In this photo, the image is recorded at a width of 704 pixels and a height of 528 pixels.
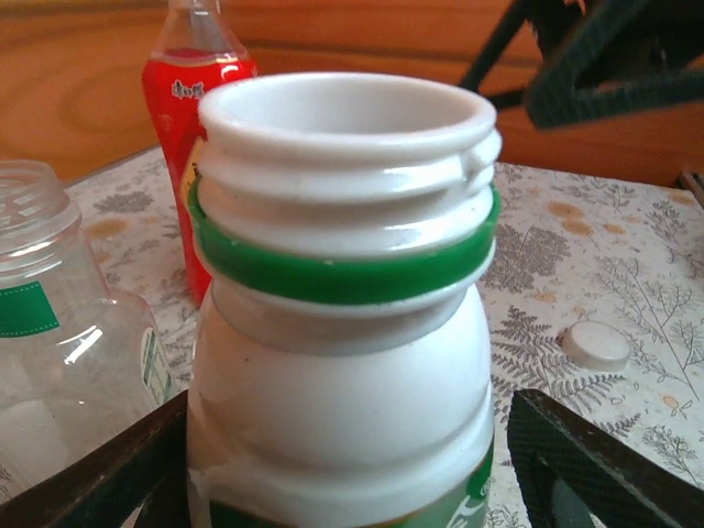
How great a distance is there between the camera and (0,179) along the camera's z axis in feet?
0.437

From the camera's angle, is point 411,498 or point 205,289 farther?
point 205,289

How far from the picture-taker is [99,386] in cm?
14.9

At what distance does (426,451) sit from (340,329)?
0.024 meters

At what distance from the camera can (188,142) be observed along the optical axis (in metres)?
0.249

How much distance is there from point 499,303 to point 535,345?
0.049 m

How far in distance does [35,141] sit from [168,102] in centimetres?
40.3

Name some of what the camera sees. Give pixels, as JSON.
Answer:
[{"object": "green neck ring", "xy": [342, 275]}]

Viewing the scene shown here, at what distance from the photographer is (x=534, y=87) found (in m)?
0.136

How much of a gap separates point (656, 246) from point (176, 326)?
1.444 feet

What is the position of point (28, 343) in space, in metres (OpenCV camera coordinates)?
(-0.104, 0.026, 0.135)

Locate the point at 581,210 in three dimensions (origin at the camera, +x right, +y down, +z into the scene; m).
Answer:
(0.256, -0.059, 0.478)

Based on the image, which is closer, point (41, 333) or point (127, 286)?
point (41, 333)

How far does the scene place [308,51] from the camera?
67.3 centimetres

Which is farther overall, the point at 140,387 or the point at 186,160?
the point at 186,160

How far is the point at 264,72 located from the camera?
2.363ft

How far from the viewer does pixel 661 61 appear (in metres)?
0.139

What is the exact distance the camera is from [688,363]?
28.7 cm
